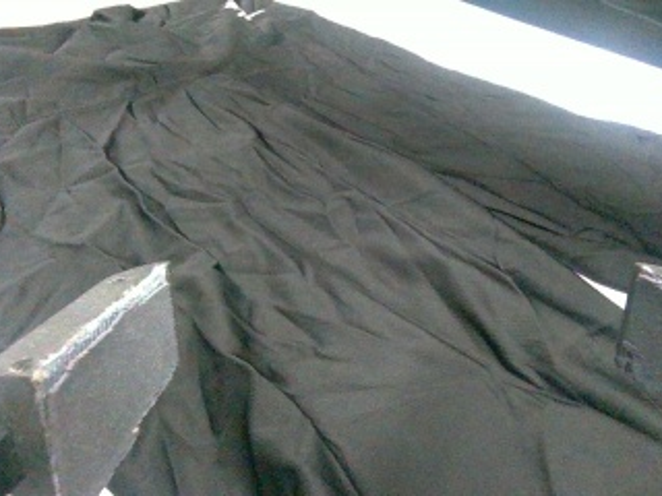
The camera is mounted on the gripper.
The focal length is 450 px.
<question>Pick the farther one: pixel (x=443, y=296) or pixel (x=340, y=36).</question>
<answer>pixel (x=340, y=36)</answer>
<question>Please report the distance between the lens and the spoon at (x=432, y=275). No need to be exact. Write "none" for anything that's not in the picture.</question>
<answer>none</answer>
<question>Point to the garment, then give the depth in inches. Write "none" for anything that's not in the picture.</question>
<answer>(x=334, y=257), 8 in</answer>
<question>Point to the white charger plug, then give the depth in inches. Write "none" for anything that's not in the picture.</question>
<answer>none</answer>
